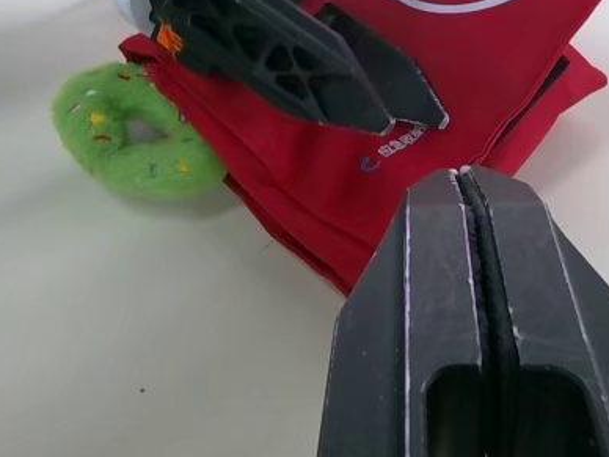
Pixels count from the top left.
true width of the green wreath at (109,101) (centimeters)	4.2
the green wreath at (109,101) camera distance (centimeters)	25.1
